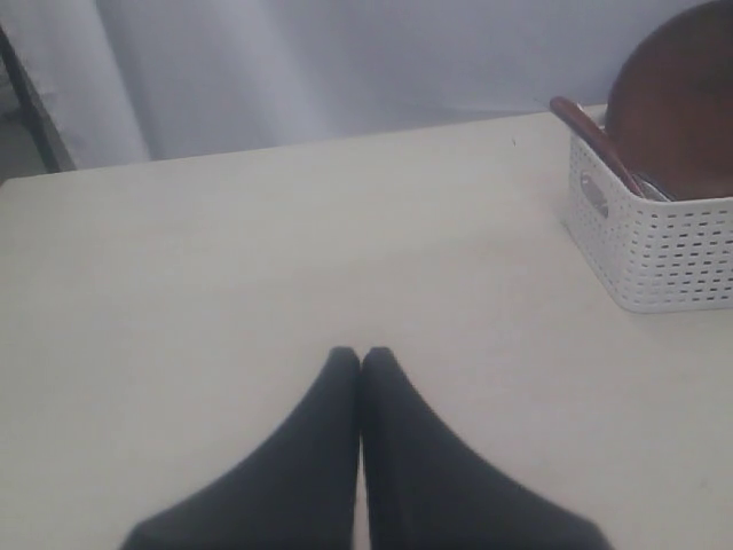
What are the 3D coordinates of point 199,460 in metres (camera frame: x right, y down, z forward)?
(-0.090, 0.116, 0.312)

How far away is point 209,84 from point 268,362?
0.429 meters

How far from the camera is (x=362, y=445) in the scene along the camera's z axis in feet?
0.326

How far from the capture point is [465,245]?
1.509ft

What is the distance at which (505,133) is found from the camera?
2.077 feet

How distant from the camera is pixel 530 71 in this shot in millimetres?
707

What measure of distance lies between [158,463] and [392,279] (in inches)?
8.00

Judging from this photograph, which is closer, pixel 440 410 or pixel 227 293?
pixel 440 410

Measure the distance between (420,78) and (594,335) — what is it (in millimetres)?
432

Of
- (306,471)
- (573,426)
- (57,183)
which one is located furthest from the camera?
(57,183)

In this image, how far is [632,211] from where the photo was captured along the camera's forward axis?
1.154ft

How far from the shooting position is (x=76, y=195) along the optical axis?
0.592 meters

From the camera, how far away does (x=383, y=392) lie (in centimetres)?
9.5

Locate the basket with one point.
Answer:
(652, 235)

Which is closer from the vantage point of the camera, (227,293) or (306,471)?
(306,471)

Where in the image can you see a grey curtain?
[344, 57]

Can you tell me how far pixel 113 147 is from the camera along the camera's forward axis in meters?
0.712

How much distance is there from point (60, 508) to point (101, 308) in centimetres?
16.7

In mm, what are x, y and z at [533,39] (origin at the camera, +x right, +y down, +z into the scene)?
(204, -253, 685)
